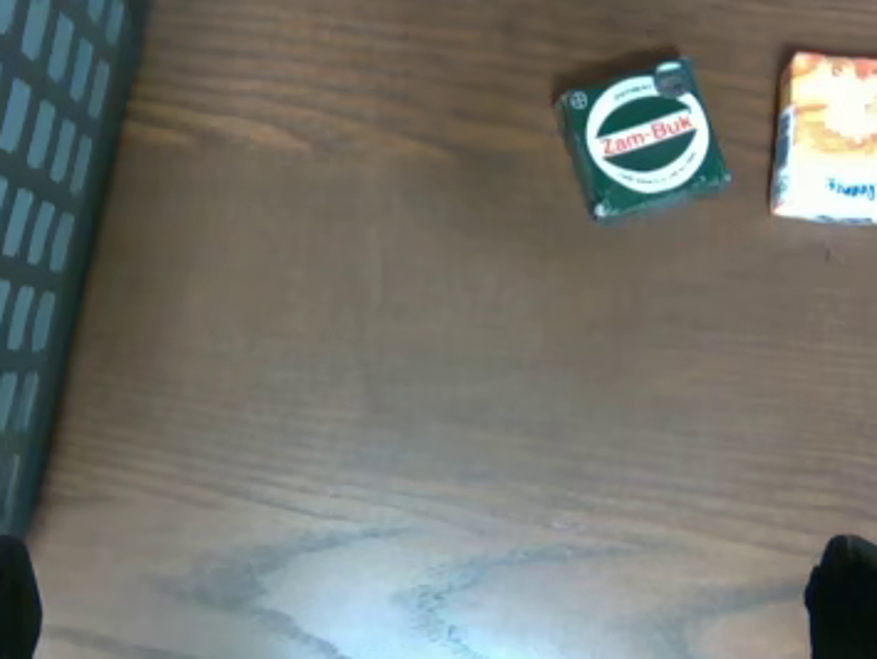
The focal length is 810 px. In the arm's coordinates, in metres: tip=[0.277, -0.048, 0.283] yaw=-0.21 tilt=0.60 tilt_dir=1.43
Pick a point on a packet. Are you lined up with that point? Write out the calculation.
Packet: at (841, 174)
Going straight down, the gripper lands at: (439, 460)
Offset right in the image: about 0.182 m
Offset up in the image: about 0.131 m
Image right, in the arm's axes = (cos(yaw), sin(yaw)) = (cos(-0.21), sin(-0.21)) = (0.978, -0.208)
Image up, in the arm's axes = (-sin(yaw), cos(yaw)) = (0.208, 0.978)
Move = offset right * image right + offset up * image up = 0.182 * (0.978, -0.208) + 0.131 * (0.208, 0.978) = (0.205, 0.090) m
Goal = tip + move = (0.277, -0.048) + (0.205, 0.090) = (0.482, 0.042) m
Length of the move = sqrt(0.205^2 + 0.090^2) = 0.224 m
Lined up (within 0.02 m)? 0.224 >= 0.02, so no
